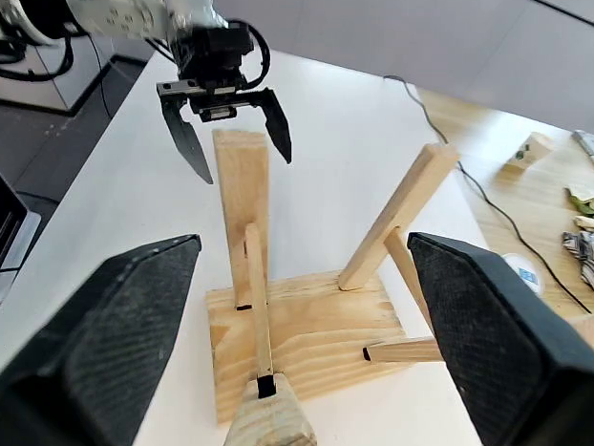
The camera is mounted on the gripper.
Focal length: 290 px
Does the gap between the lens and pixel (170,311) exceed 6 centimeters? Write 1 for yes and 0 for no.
1
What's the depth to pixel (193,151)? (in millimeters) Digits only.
330
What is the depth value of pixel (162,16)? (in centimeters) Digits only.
30.8
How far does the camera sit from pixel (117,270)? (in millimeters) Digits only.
65
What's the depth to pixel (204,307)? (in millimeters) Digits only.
364
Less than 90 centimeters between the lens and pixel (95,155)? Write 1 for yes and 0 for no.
1
